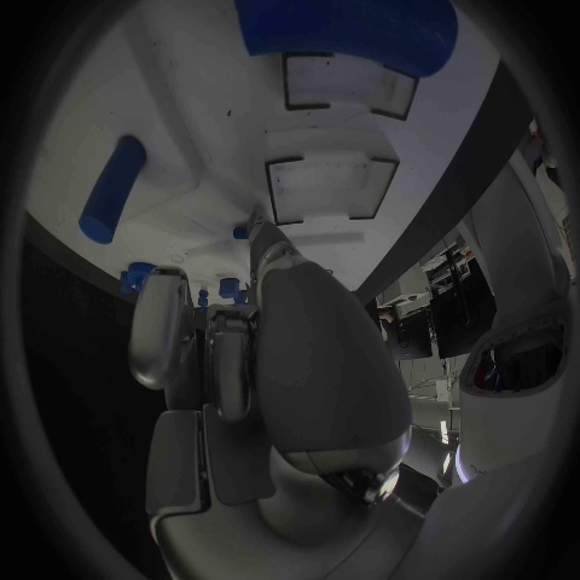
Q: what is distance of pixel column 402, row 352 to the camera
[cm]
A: 142.3 cm
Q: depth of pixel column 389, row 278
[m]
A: 0.270 m
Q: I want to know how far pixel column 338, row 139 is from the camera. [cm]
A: 6.6 cm
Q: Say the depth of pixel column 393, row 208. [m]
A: 0.117 m
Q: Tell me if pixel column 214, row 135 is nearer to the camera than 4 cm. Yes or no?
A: no
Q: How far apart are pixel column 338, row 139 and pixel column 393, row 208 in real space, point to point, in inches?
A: 3.3 in
